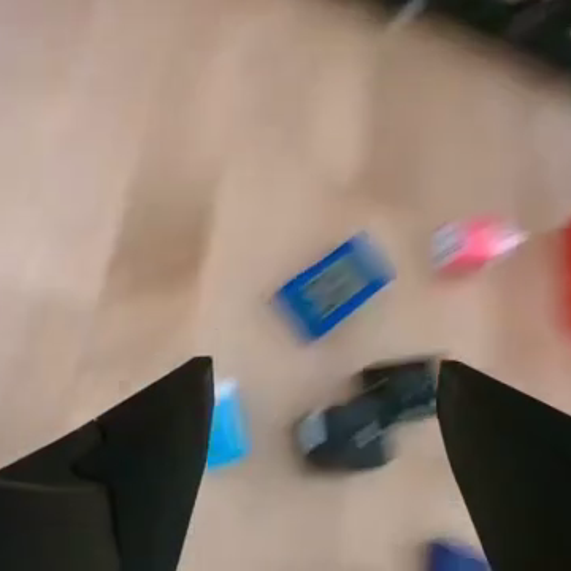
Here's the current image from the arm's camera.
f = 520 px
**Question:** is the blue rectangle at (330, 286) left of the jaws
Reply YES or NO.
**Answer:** NO

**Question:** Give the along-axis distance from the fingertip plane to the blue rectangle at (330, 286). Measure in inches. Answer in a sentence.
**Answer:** Along the gripper's pointing direction, the blue rectangle at (330, 286) lies ahead of the fingertips by 7.0in.

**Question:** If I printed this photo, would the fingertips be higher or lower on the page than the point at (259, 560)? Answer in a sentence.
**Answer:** The fingertips are higher in the photo.

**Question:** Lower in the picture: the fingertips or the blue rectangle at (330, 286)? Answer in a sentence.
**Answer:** The fingertips are lower in the picture.

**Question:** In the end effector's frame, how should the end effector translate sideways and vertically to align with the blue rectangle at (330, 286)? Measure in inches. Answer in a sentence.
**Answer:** The sideways and vertical offset from the gripper's axis to the blue rectangle at (330, 286) is 0.8in to the right and 1.6in down.

